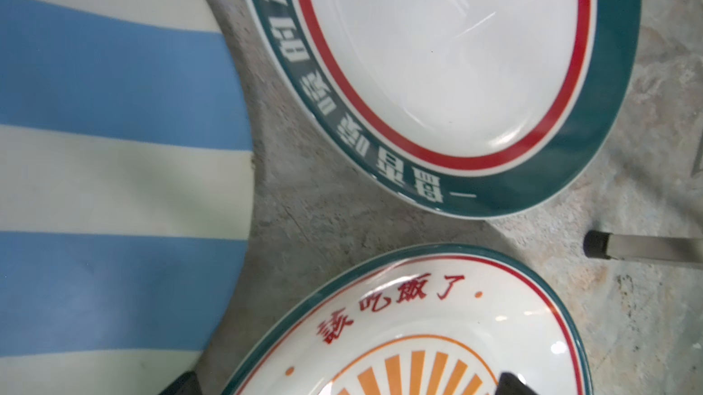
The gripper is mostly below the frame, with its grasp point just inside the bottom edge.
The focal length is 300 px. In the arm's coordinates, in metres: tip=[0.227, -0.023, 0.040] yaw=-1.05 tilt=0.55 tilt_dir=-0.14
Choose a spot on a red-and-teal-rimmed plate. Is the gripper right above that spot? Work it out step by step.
Red-and-teal-rimmed plate: at (361, 389)
Spot straight below the gripper: (323, 349)
Offset right in the image: about 0.018 m
Offset up in the image: about -0.021 m
Image right, in the arm's axes = (cos(yaw), sin(yaw)) = (cos(-1.05), sin(-1.05)) = (0.498, -0.867)
Image up, in the arm's axes = (-sin(yaw), cos(yaw)) = (0.867, 0.498)
Move = offset right * image right + offset up * image up = 0.018 * (0.498, -0.867) + (-0.021) * (0.867, 0.498) = (-0.009, -0.026) m
Target = tip + move = (0.227, -0.023) + (-0.009, -0.026) = (0.218, -0.049) m
Distance to move = sqrt((-0.009)^2 + (-0.026)^2) = 0.028 m
Lined up (within 0.02 m)? 0.028 >= 0.02, so no
